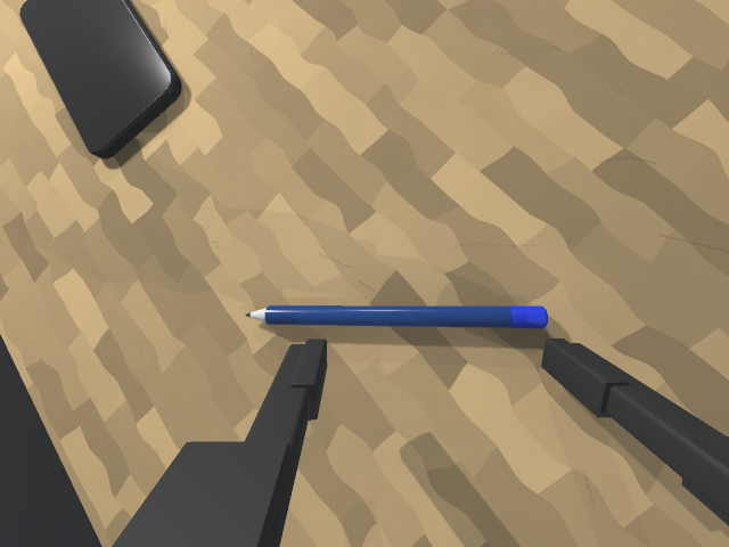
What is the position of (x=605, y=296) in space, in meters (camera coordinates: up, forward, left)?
(-0.010, 0.124, -0.100)

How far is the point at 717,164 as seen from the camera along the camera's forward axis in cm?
12.1

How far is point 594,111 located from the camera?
13.3 cm

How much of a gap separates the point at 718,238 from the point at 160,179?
27.5 cm

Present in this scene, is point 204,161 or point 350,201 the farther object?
point 204,161

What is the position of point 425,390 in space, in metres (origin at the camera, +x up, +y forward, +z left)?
(-0.053, 0.135, -0.028)

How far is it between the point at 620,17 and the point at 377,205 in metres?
0.14

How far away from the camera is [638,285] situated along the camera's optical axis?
122mm

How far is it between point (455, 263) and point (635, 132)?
3.71 inches

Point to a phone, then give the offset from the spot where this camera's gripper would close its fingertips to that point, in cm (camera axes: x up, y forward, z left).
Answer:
(101,67), offset (16.3, 7.4, 19.6)

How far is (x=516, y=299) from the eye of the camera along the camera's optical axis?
131 millimetres

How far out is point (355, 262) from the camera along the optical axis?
0.488 ft

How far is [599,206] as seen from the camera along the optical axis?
5.06 inches

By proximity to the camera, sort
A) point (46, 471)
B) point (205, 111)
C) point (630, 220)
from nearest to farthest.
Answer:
point (630, 220), point (205, 111), point (46, 471)

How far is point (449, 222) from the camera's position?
5.56 inches

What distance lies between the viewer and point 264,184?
16.5 cm

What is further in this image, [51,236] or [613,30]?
[51,236]

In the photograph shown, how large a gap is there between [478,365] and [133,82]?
0.25 metres

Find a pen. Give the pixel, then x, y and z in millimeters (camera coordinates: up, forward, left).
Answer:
[407,316], at (-19, 131, -19)
